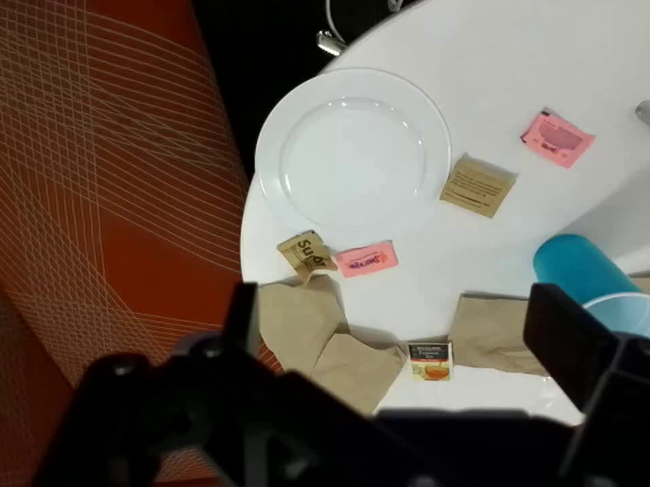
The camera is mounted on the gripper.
The camera is separated from the spot at pixel (334, 118) by 18.2 inches.
Seen from the camera, the spot at pixel (92, 142) lies at a depth of 31.3 inches.
The estimated depth of the spot at pixel (192, 442) from the camera is 4.6 inches.
The range from the camera to the spot at pixel (506, 384) is 26.2 inches.
The distance of the spot at pixel (192, 442) from the spot at pixel (181, 327) is about 37.5 inches.
Comparing how far the spot at pixel (619, 364) and the spot at pixel (583, 366) are from the camera, the farther is the spot at pixel (583, 366).
